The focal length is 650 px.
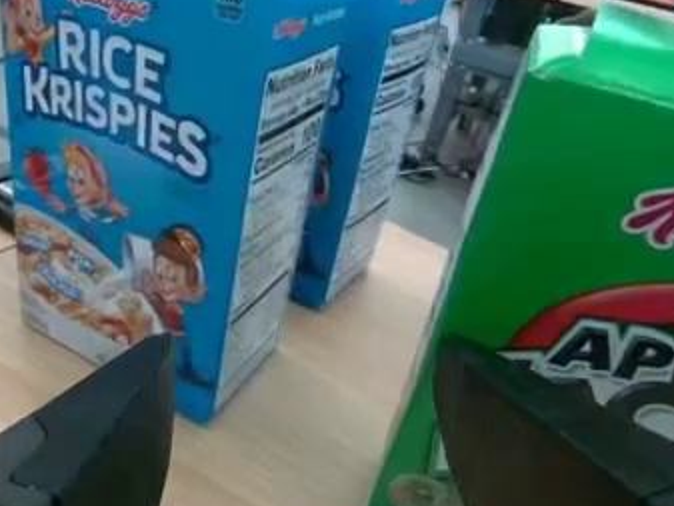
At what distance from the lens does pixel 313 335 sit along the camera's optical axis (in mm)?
223

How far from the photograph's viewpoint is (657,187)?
0.102 m

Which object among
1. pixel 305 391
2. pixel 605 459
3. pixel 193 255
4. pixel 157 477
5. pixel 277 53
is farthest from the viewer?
pixel 305 391

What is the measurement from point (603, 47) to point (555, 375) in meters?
0.055

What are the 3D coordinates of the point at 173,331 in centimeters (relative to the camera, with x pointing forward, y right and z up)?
(16.5, -4.3, -2.1)

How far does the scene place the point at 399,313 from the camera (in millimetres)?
246

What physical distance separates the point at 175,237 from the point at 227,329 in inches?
1.08

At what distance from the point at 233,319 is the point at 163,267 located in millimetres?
22

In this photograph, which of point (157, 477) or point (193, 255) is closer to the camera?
point (157, 477)

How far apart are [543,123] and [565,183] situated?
0.033 feet

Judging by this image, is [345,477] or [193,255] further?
[345,477]

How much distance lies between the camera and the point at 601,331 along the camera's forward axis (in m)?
0.114

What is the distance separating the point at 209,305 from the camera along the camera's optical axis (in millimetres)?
158

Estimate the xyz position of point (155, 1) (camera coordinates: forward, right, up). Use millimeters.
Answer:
(127, -37, 51)

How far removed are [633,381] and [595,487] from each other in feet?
0.185

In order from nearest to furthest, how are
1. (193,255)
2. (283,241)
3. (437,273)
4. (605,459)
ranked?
1. (605,459)
2. (193,255)
3. (283,241)
4. (437,273)

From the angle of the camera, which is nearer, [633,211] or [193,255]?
[633,211]

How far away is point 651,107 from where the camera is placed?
0.317ft

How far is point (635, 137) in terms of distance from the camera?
99mm

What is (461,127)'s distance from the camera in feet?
9.558

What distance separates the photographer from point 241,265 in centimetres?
15.3

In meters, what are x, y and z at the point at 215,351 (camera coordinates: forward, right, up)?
(0.165, -0.032, -0.025)

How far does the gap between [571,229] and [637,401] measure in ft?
0.119
